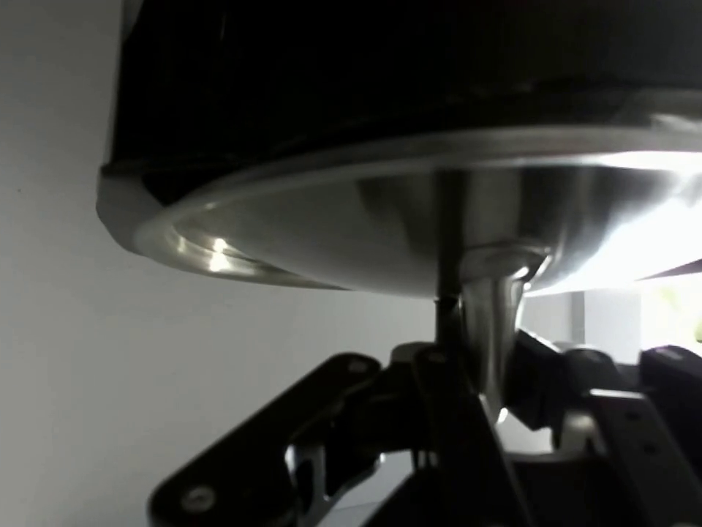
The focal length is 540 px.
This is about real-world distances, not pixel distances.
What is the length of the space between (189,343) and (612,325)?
0.386 m

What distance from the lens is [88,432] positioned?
1.043ft

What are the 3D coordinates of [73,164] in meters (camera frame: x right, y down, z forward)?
(-0.157, -0.056, 0.309)

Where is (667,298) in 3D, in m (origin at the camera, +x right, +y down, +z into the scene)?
(0.320, 0.036, 0.533)

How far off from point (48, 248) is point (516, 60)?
0.297m

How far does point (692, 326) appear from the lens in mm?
546

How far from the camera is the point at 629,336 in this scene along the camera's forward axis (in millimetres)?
510

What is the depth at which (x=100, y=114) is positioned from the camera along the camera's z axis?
0.315 m

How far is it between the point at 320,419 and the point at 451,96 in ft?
0.209

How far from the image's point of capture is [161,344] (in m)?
0.333

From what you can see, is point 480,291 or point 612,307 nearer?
point 480,291

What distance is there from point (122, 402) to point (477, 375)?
262 mm

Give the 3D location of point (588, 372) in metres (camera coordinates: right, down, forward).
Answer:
(0.053, 0.024, 0.118)

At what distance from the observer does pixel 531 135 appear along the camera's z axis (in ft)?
0.278

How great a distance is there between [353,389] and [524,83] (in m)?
0.068

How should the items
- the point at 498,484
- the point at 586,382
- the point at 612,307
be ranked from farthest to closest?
the point at 612,307, the point at 586,382, the point at 498,484

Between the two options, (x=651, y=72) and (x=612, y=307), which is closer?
(x=651, y=72)

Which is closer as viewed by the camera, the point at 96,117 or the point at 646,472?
the point at 646,472

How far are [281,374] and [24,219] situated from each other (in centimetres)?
17.7

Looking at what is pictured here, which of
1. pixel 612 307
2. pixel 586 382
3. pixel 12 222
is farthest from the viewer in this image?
pixel 612 307

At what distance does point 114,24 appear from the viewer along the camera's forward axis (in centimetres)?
31.9

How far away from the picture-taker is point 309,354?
1.223 ft

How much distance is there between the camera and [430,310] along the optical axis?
1.374 feet
